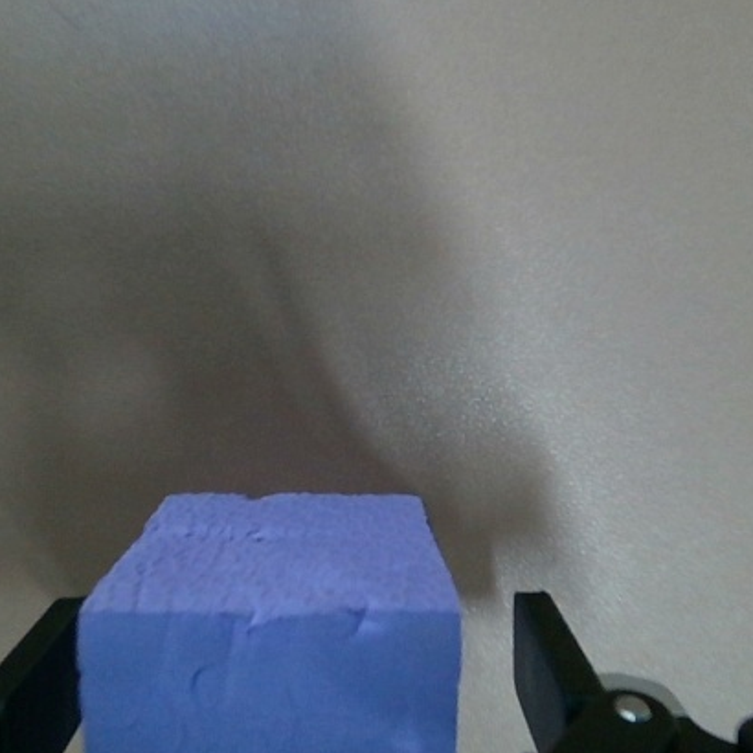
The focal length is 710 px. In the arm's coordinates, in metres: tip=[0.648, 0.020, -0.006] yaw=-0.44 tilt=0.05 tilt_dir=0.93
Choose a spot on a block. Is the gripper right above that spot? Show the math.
Block: at (272, 640)
Spot straight below the gripper: (306, 603)
Offset right in the picture ≈ -0.002 m
Offset up in the picture ≈ 0.020 m, ignoring height (the point only appears below the landing spot because of the viewpoint)
Picture right, in the arm's axes = (cos(yaw), sin(yaw)) = (cos(-0.44), sin(-0.44)) = (0.905, -0.426)
Picture up, in the arm's axes = (-sin(yaw), cos(yaw)) = (0.426, 0.905)
Move = offset right · picture right + offset up · picture up = -0.002 · (0.905, -0.426) + 0.020 · (0.426, 0.905) = (0.007, 0.019) m
Goal = tip + move = (0.648, 0.020) + (0.007, 0.019) = (0.655, 0.039) m
Length of the move = √(0.007² + 0.019²) = 0.02025 m
Lined up (within 0.02 m)? 0.02025 ≥ 0.02, so no
